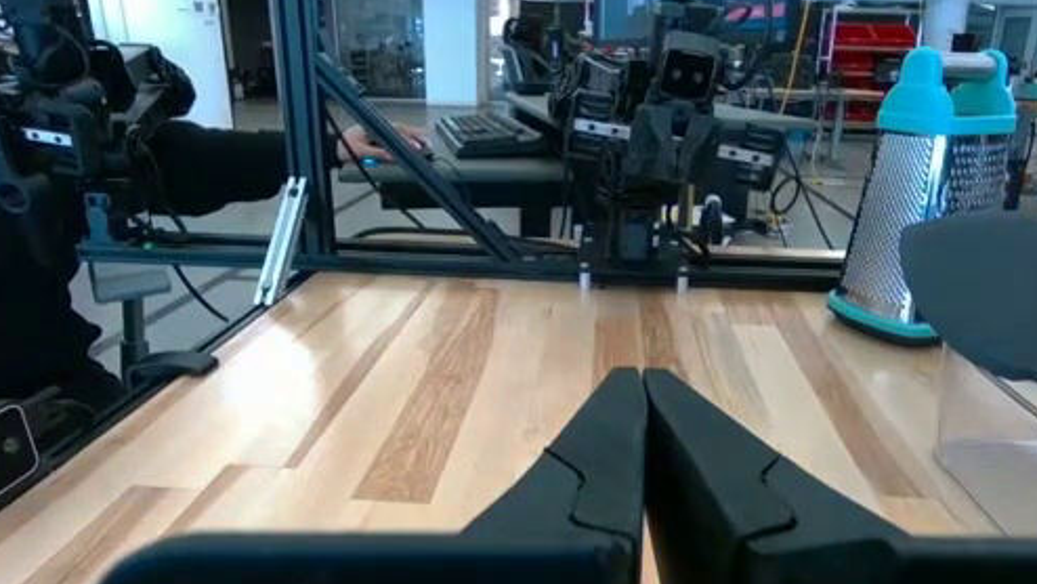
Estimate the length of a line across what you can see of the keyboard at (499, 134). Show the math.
True size ≈ 16.9 cm
Opposite edges: (444, 137), (538, 133)
Size in pixels = √((538 − 444)² + (137 − 133)²) = 94 px
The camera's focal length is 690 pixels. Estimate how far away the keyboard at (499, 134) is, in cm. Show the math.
Depth = focal length × true size / size in pixels = 690 × 16.9 / 94 = 124.1 cm
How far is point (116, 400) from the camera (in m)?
0.499
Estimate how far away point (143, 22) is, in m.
3.518
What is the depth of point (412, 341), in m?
0.603
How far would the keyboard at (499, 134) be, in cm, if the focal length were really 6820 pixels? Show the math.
Depth = focal length × true size / size in pixels = 6820 × 16.9 / 94 = 1226.1 cm
